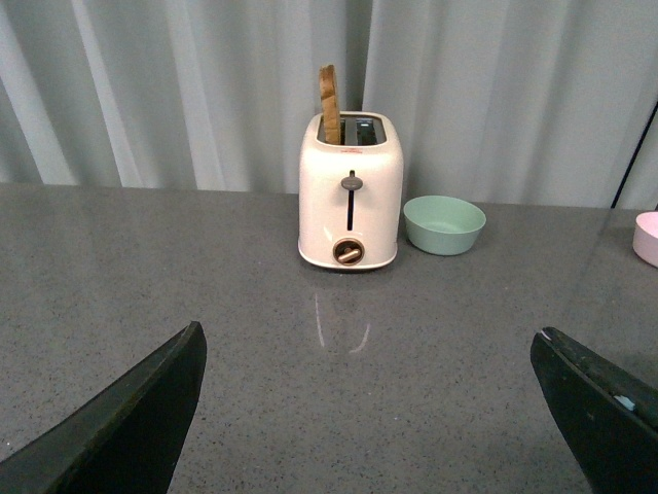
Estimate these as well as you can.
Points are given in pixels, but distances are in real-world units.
line length the spot at (x=302, y=121) to the spot at (x=592, y=337) = 0.512 m
the spot at (x=491, y=328) distance to camera = 0.464 m
Euclidean distance the spot at (x=134, y=334) to the spot at (x=203, y=342) = 0.398 m
the spot at (x=203, y=342) depth value = 0.101 m
the spot at (x=302, y=121) distance to camera = 0.680 m
depth difference (the spot at (x=286, y=93) farther than the spot at (x=134, y=334)) = 0.214 m
depth reading for the spot at (x=90, y=223) = 0.672 m
